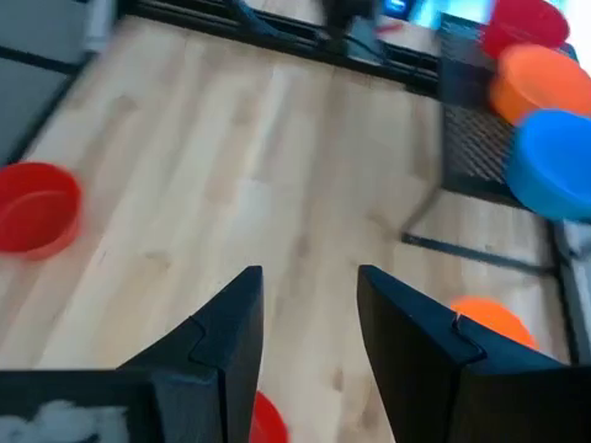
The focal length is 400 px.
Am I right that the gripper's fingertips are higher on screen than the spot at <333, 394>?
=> yes
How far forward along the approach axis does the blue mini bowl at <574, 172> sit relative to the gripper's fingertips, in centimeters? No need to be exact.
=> approximately 32 centimeters
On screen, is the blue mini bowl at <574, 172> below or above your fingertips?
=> above
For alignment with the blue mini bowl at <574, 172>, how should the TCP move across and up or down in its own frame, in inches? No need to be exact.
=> right 12 inches / down 2 inches
